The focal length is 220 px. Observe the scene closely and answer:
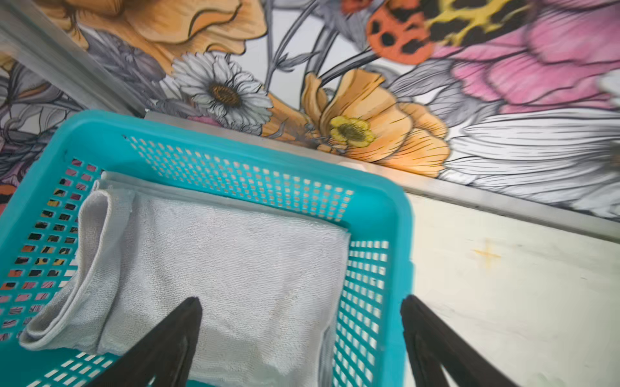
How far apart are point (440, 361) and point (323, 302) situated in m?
0.188

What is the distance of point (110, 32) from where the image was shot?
0.230m

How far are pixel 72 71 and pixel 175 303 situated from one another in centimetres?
29.4

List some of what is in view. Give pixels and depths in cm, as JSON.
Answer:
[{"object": "teal basket", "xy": [234, 147], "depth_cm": 20.7}, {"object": "light grey towel", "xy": [218, 262], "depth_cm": 26.1}]

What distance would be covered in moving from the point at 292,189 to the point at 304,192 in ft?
0.047

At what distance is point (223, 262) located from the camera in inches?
10.28

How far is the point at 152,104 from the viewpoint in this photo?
1.147ft

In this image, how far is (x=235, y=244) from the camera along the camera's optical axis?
26.5 cm

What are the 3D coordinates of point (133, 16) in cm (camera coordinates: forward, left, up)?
(20.3, 15.8, 14.9)

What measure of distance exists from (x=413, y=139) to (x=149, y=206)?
0.337 meters

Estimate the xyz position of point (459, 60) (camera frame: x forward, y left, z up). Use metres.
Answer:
(0.162, -0.117, 0.088)

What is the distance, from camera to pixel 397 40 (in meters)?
0.162

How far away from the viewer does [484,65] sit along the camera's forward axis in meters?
0.161

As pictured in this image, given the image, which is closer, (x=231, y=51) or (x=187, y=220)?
(x=231, y=51)

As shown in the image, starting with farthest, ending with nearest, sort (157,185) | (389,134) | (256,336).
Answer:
(157,185)
(389,134)
(256,336)

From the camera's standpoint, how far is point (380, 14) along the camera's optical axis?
0.149m

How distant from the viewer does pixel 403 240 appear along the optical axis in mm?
181

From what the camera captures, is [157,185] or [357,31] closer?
[357,31]
